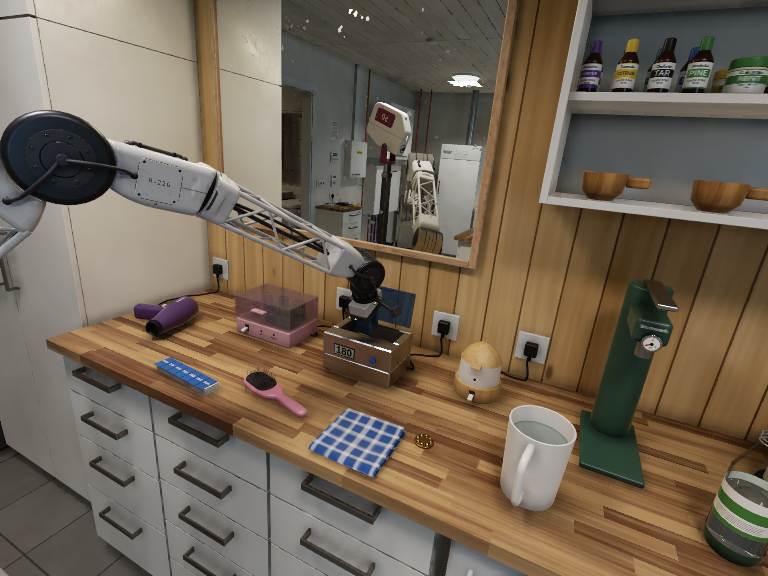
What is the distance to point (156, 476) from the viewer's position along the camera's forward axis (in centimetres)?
115.4

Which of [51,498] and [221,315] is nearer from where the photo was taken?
[221,315]

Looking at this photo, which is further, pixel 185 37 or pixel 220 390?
pixel 185 37

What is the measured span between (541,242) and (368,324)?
51.6 cm

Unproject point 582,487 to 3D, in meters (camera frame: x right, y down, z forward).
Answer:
(0.392, 0.394, 0.789)

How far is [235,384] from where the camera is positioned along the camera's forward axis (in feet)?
3.383

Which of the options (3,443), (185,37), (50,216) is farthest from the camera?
(3,443)

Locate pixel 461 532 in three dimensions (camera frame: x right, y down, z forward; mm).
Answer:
(132, 415, 679)

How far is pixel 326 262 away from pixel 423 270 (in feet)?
1.340

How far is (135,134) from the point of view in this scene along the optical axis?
1.288 m

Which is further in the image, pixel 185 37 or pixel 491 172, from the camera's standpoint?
pixel 185 37

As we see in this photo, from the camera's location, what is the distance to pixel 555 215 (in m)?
1.039

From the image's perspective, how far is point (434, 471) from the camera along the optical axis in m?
0.798

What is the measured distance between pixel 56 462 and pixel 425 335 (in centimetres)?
160.8

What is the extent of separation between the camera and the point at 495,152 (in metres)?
1.061

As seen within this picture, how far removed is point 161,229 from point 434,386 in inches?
43.66

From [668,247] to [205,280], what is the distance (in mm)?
1589

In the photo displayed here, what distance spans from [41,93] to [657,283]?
61.71 inches

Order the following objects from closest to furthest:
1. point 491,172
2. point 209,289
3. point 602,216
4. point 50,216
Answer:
point 602,216, point 491,172, point 50,216, point 209,289

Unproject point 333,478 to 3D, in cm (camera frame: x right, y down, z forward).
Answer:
(-9.9, 37.4, 78.4)

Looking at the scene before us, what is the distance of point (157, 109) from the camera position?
4.380 ft

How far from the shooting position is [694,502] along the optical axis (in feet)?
2.544

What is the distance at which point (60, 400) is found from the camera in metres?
1.469
